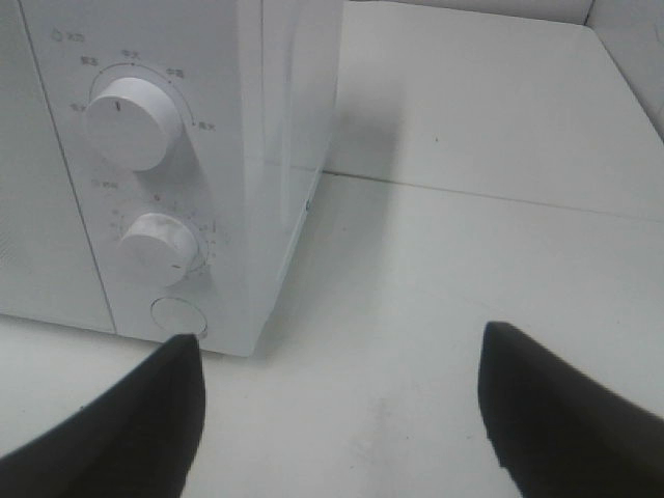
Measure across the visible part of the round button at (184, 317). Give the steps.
Physical span ≈ 3.4 cm
Endpoints: (151, 314), (205, 319)
Apparent span = √((205 - 151)² + (319 - 314)²) = 54 px
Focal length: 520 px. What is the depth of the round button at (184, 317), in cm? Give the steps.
Distance = focal length × physical span / apparent span = 520 × 3.4 / 54 = 32.7 cm
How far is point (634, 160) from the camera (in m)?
0.61
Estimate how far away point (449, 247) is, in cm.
46.1
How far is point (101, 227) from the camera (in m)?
0.28
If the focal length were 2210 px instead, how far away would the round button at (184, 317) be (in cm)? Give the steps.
Distance = focal length × physical span / apparent span = 2210 × 3.4 / 54 = 139.1 cm
